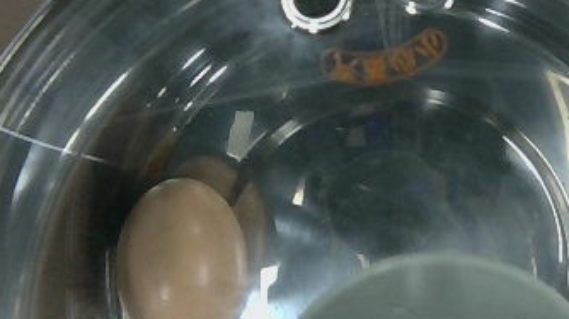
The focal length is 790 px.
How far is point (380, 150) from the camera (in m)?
0.268
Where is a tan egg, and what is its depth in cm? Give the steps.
Pixel: (181, 260)
Edge pixels: (116, 267), (246, 267)
Apparent span = 246 - 116 = 130 px
Physical span ~ 4.0 cm
Depth = focal length * physical span / apparent span = 790 * 4.0 / 130 = 24.3 cm
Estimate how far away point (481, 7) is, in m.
0.230
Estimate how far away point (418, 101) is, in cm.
26.4
